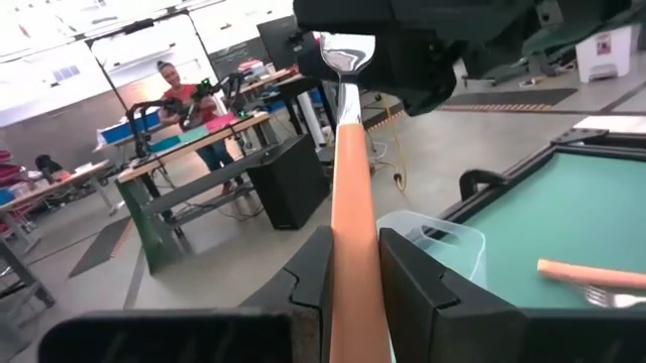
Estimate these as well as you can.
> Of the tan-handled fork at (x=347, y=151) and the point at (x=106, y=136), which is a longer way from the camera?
The point at (x=106, y=136).
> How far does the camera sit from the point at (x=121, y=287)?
Estimated at 260 cm.
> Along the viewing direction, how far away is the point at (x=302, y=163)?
The point at (x=302, y=163) sits about 256 cm away.
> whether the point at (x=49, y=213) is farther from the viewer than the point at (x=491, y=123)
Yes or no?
Yes.
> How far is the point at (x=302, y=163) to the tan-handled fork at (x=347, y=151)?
Close to 244 cm.
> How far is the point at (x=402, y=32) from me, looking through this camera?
Around 13 cm.
